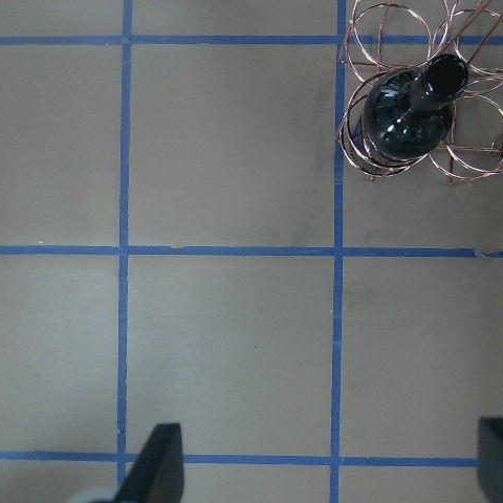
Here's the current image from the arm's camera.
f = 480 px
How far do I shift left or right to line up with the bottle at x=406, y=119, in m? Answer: 0.073 m to the right
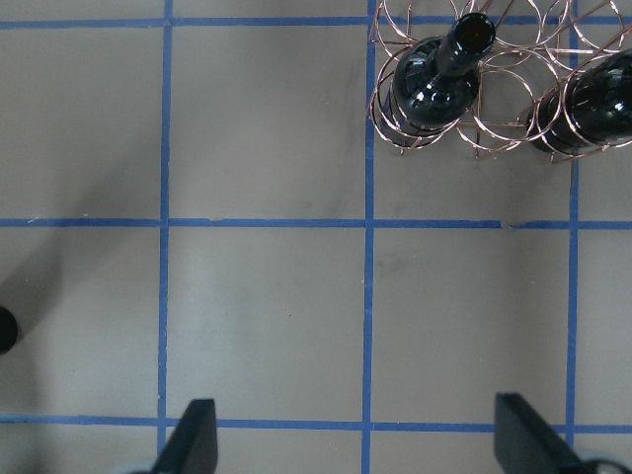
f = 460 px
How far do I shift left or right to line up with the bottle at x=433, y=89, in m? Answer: 0.076 m to the right
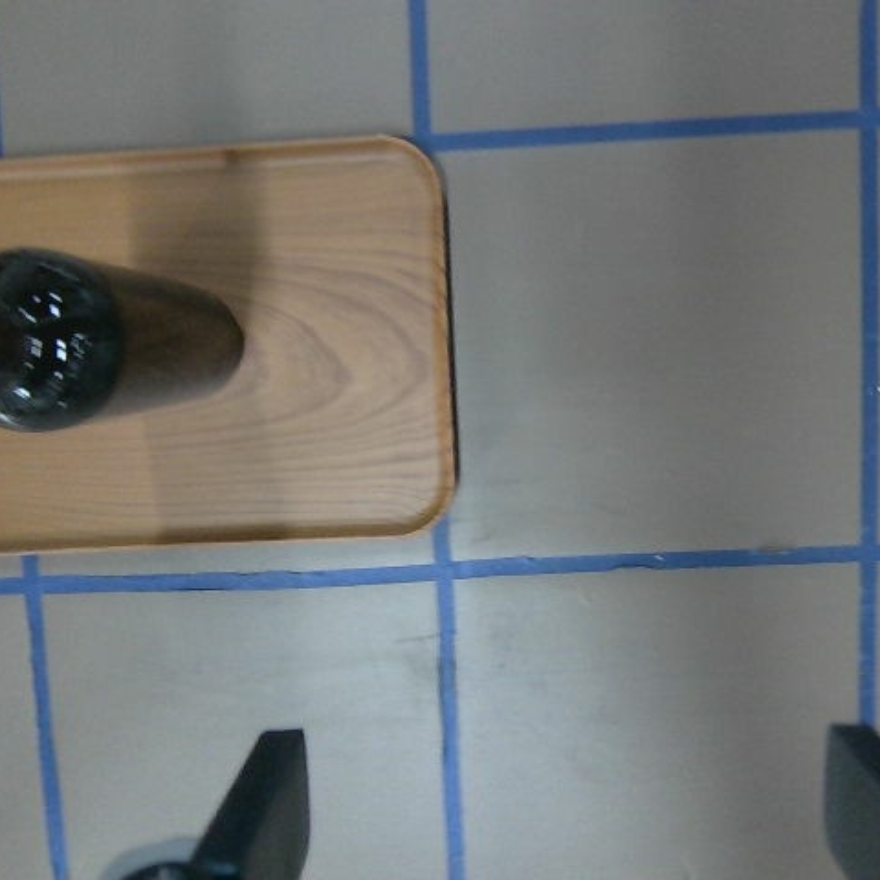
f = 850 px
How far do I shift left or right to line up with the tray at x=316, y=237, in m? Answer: 0.112 m to the left
